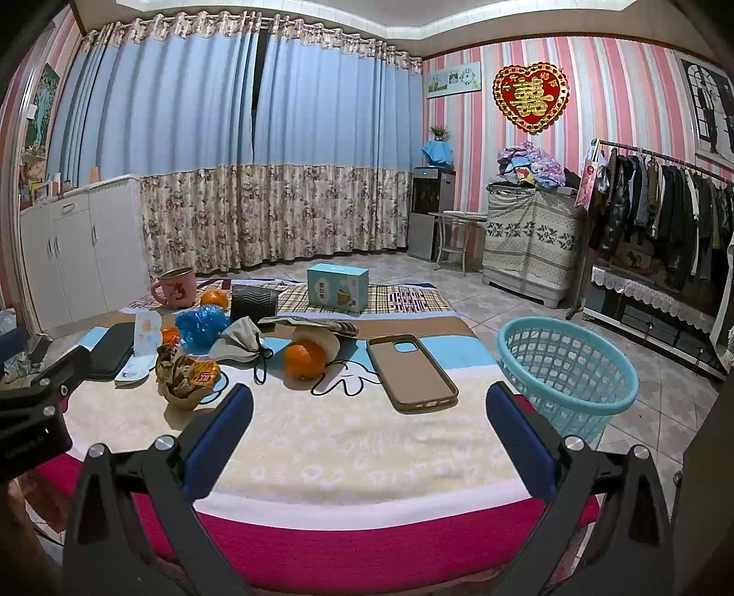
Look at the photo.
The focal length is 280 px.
(1) What's the length of the vector from the spot at (516, 327) to the spot at (210, 372)? Answer in centimeters. Reply in plain English.
Solution: Looks like 45.4 centimeters.
(2) How far off is the spot at (472, 407) from whoever took this picture? Answer in centimeters. Reply in plain English.
Solution: Roughly 27.5 centimeters.
(3) Determine whether the spot at (509, 299) or the spot at (516, 327) is closer to the camera. Reply in plain English.
Solution: the spot at (516, 327)
(4) how far away is the spot at (285, 223) from the camera in this shot
Answer in centimeters. Reply in plain English.
Solution: That's 251.7 centimeters.
(5) Estimate the camera's range to the spot at (210, 372). Answer in centimeters. Reply in plain English.
Solution: It's 28.2 centimeters away.
(6) How far do you reckon the spot at (491, 217) is from the spot at (509, 299)? Answer in centimeters. Reply in plain English.
Solution: It comes to 70.4 centimeters.
(7) What's the distance between the spot at (472, 407) and the spot at (452, 427)? Answer in centimeters. Reply in plain English.
Solution: approx 4.0 centimeters
(8) Compared with the spot at (452, 427), is the spot at (491, 217) farther from the camera? Yes or no?
Solution: Yes.
